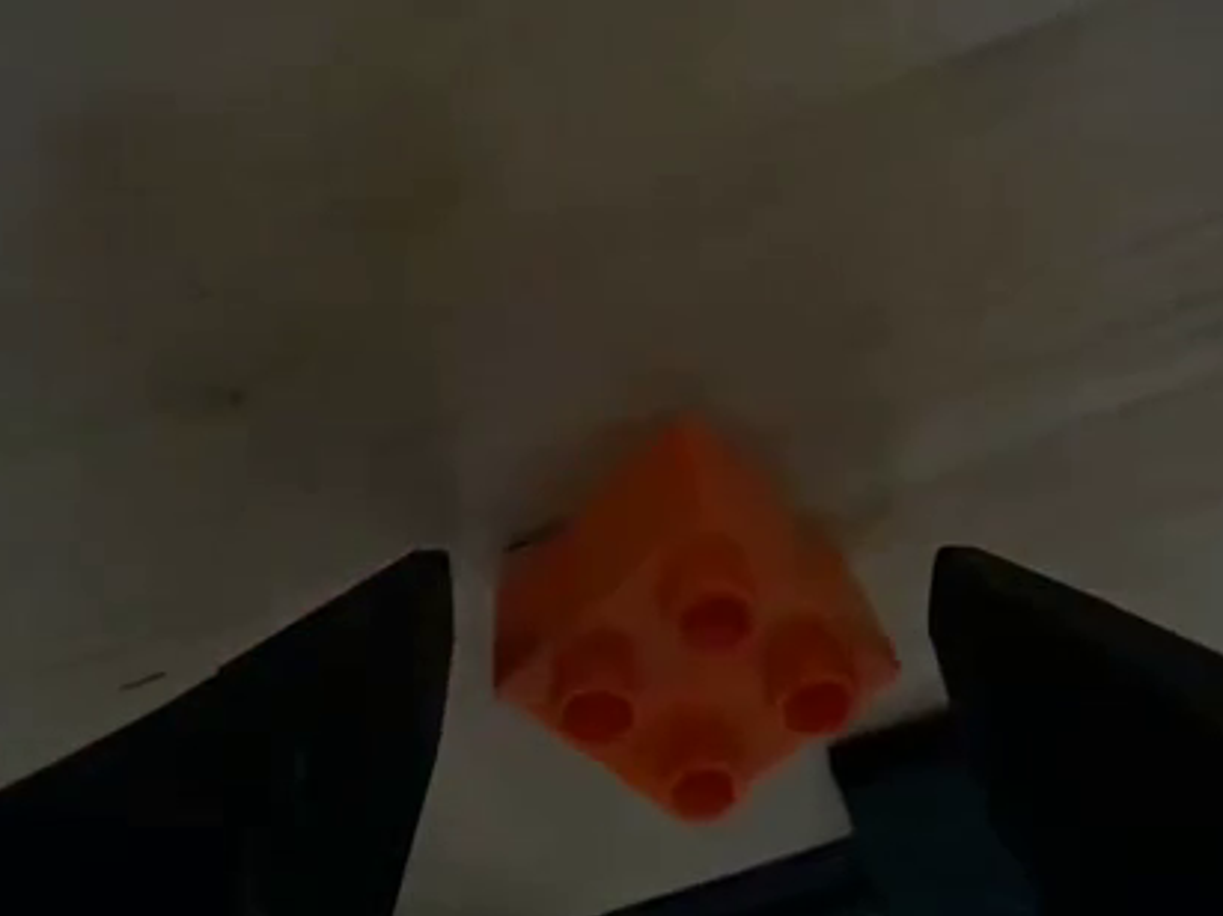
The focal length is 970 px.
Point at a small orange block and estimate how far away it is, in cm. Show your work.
Position in the image: (694, 649)
Endpoints: (579, 516), (783, 757)
Size in pixels = √((783 − 579)² + (757 − 516)²) = 316 px
Actual size ≈ 3.4 cm
Depth = focal length × actual size ÷ size in pixels = 970 × 3.4 ÷ 316 = 10.4 cm
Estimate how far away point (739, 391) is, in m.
0.111
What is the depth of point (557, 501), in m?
0.116
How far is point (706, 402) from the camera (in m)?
0.111
